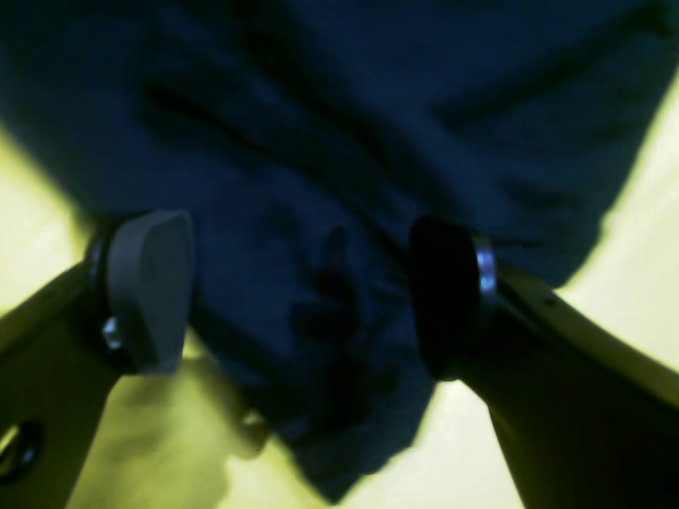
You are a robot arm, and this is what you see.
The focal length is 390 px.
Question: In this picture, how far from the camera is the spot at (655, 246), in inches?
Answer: 11.2 in

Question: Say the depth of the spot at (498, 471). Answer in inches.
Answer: 10.6 in

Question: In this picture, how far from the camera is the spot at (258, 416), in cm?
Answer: 15.7 cm

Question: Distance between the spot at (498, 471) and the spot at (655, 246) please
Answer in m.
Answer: 0.184 m

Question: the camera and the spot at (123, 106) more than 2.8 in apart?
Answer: Yes

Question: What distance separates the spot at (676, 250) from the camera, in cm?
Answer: 29.7 cm

